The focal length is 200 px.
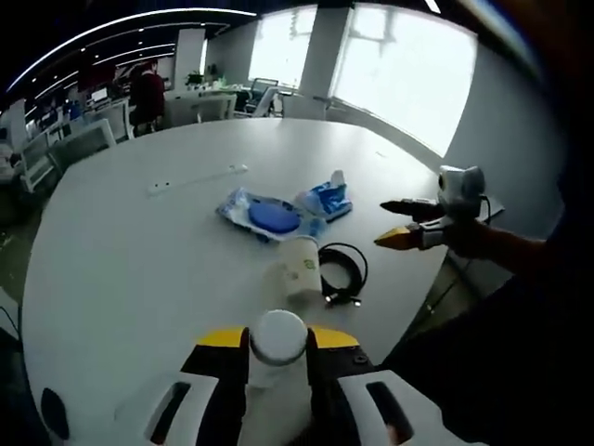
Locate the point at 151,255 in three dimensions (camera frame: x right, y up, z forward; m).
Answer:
(-0.260, -0.037, 0.309)

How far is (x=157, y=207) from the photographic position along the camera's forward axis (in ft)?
1.28

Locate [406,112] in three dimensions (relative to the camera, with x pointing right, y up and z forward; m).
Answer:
(1.329, 1.368, 1.586)

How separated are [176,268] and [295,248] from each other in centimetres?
21.0

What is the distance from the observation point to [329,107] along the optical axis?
224.8 cm

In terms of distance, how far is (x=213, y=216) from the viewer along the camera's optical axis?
0.40 meters

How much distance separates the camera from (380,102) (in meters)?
1.79

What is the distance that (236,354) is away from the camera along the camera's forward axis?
0.248 ft

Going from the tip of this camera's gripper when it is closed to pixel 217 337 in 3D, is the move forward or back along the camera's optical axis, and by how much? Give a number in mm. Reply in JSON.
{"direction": "back", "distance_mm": 37}

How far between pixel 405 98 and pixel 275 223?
230.1 centimetres

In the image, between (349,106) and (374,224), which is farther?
(349,106)

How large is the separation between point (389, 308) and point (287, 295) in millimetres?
190

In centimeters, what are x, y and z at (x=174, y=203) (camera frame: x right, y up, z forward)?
(-26.6, 7.4, 40.5)

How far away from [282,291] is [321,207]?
0.21m

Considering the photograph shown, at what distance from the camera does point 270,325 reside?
0.317ft

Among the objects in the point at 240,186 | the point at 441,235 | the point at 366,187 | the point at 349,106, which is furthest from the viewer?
the point at 349,106

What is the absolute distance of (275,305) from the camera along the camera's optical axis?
0.29 m

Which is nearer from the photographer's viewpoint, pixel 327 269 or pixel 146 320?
pixel 146 320

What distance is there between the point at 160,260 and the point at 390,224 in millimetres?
533

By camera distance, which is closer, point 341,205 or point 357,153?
point 341,205

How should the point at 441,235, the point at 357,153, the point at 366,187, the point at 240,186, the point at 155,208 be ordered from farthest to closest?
the point at 357,153, the point at 366,187, the point at 240,186, the point at 155,208, the point at 441,235

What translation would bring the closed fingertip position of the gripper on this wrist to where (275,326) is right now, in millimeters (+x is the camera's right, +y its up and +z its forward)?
(-4, 2, -28)

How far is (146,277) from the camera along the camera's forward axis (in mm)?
279

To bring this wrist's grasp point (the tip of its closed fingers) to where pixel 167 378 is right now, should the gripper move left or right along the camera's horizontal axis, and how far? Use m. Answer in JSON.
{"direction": "left", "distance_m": 0.043}

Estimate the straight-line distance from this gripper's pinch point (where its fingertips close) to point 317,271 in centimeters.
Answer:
16.7

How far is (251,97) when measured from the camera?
2.40 m

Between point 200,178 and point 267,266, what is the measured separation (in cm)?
32.0
